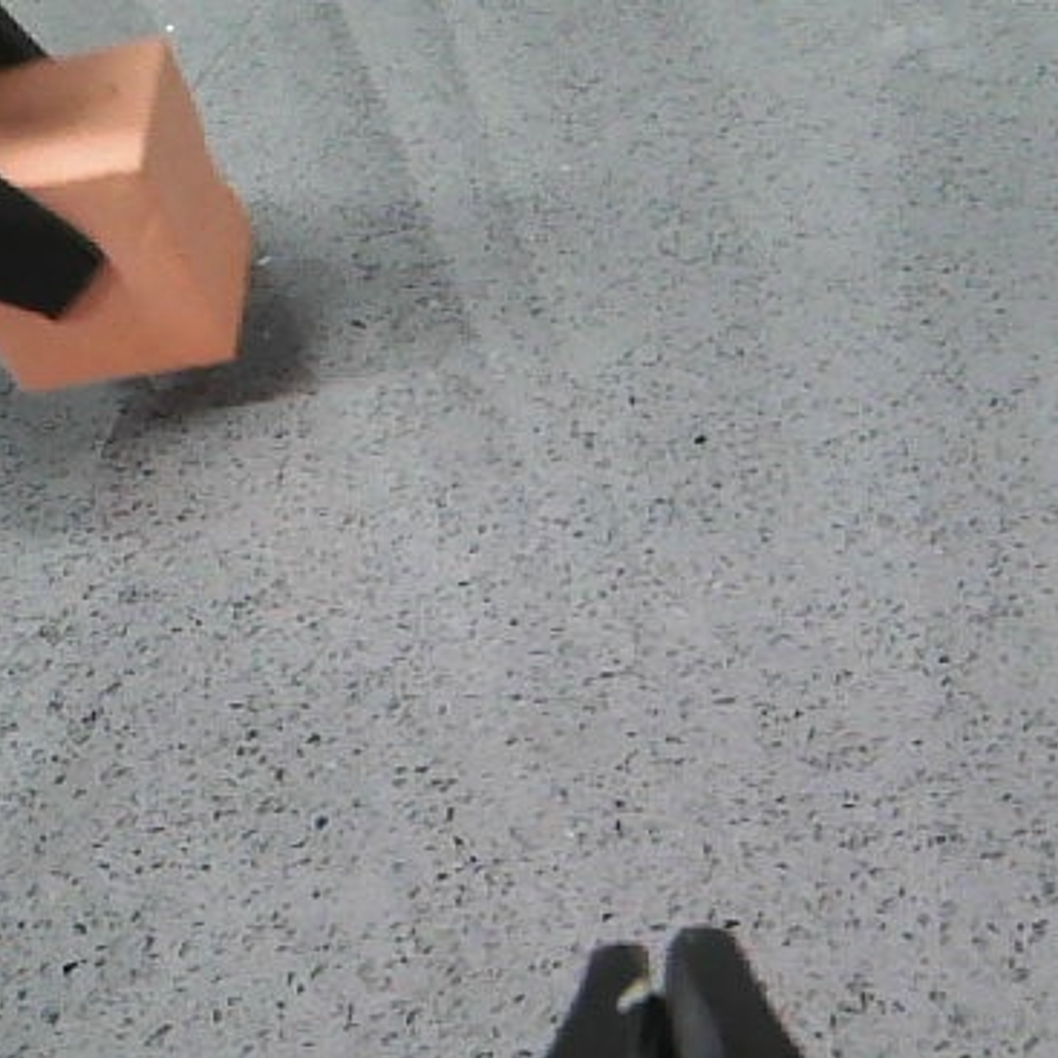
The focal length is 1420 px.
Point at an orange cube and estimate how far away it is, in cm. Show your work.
Location: (93, 131)
Edge pixels: (75, 58), (126, 376)
Span in pixels = √((126 - 75)² + (376 - 58)²) = 322 px
Actual span ≈ 8.1 cm
Distance from the camera = focal length · actual span / span in pixels = 1420 · 8.1 / 322 = 35.7 cm
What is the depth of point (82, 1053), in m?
0.27
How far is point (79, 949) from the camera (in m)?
0.29
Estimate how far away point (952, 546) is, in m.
0.33
